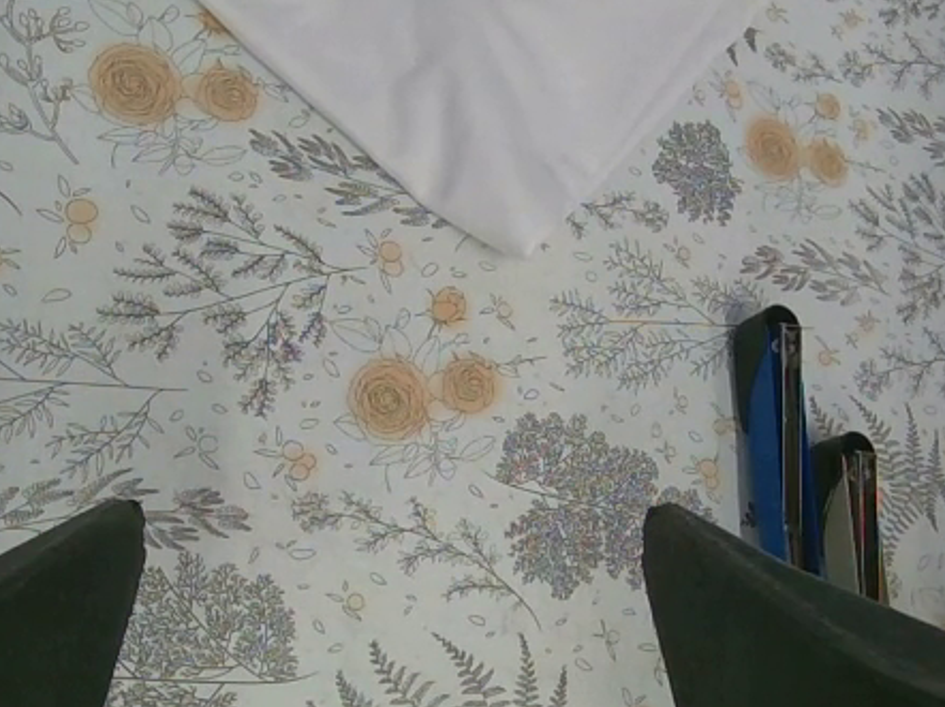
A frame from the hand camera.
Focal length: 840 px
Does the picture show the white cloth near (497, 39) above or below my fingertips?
above

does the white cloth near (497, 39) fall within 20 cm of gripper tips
nope

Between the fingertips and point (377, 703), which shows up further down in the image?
point (377, 703)

